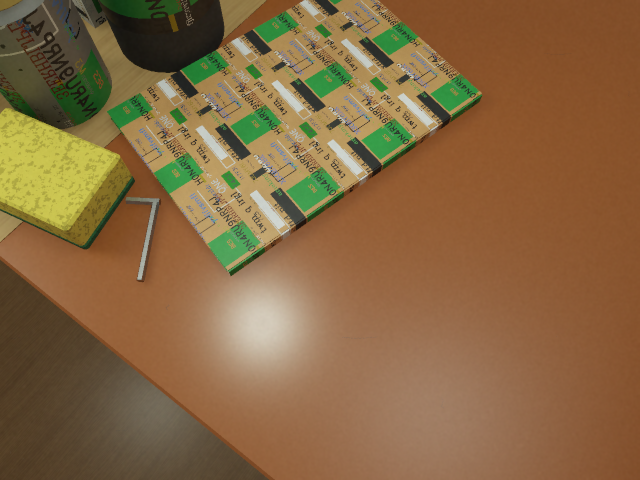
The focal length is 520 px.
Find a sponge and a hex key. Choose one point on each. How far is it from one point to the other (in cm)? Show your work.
Sponge: pixel (58, 179), depth ≈ 33.7 cm
Hex key: pixel (149, 231), depth ≈ 35.6 cm
Offset across the image ≈ 6.2 cm
Depth offset = 35.6 - 33.7 = 1.9 cm
Total distance = sqrt(offset across the image^2 + depth offset^2) = sqrt(6.2^2 + 1.9^2) = 6.5 cm
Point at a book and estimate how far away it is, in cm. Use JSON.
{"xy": [290, 120], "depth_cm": 38.7}
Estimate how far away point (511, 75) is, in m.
0.42
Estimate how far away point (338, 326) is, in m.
0.34
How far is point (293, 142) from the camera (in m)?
0.38
